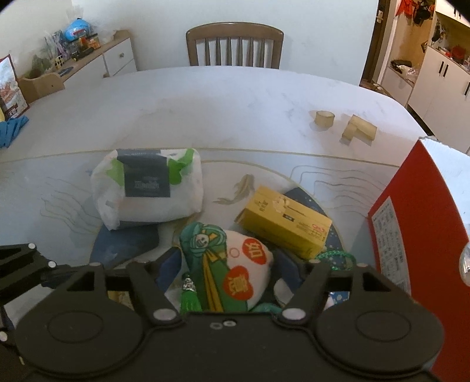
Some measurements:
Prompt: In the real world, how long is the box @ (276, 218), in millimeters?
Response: 70mm.

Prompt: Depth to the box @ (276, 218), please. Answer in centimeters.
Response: 17.0cm.

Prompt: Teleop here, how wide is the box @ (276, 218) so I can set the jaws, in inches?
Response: 1.5in.

